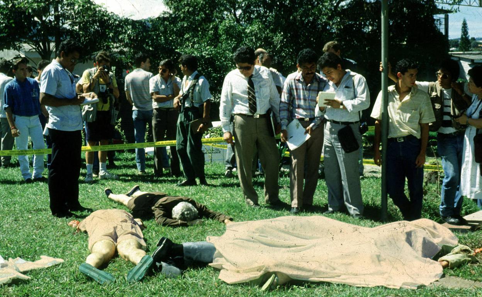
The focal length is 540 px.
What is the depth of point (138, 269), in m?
4.387
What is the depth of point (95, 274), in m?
4.418
